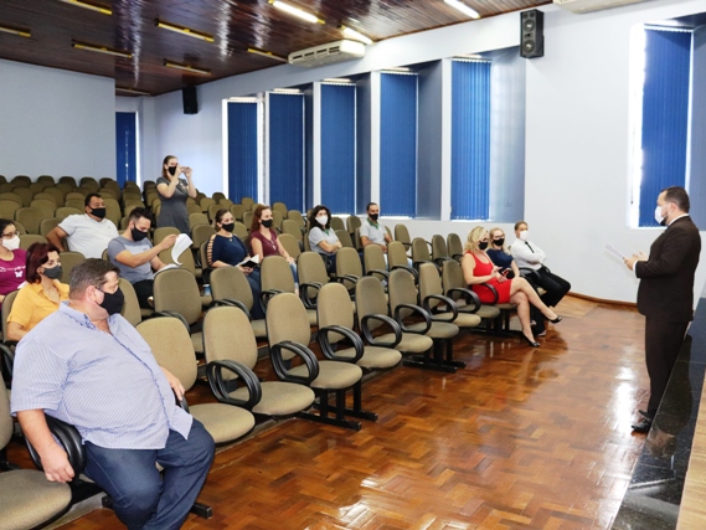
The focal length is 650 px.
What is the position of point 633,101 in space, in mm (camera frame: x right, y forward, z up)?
(3479, 8202, 2033)

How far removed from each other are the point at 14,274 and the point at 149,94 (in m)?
12.1

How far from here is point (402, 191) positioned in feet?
36.1

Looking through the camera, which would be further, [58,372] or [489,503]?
[489,503]

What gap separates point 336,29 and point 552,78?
3369mm

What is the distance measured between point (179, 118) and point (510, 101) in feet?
27.3

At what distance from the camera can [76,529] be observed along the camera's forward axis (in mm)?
2705

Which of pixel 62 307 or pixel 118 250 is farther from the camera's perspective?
pixel 118 250

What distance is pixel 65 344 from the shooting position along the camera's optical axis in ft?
7.61

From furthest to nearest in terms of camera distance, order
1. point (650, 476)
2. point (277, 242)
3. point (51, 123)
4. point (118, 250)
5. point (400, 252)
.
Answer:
1. point (51, 123)
2. point (400, 252)
3. point (277, 242)
4. point (118, 250)
5. point (650, 476)

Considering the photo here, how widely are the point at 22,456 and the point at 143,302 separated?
1.64 meters

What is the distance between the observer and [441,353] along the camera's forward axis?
5.26m

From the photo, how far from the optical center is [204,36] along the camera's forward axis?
33.3 feet

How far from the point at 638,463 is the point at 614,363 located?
12.3 ft

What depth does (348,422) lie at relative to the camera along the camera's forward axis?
12.9ft

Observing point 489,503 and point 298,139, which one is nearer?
point 489,503

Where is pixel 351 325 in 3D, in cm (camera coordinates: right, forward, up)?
(-1, 441, -41)

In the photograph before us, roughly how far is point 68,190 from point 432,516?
918 cm

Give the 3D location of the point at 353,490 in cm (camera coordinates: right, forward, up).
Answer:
(0, 310, -107)

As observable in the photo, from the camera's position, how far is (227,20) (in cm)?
933

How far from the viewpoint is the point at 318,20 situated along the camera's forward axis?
30.6 ft

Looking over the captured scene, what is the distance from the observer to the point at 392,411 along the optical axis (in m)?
4.25

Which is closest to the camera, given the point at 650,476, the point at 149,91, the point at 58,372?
the point at 650,476
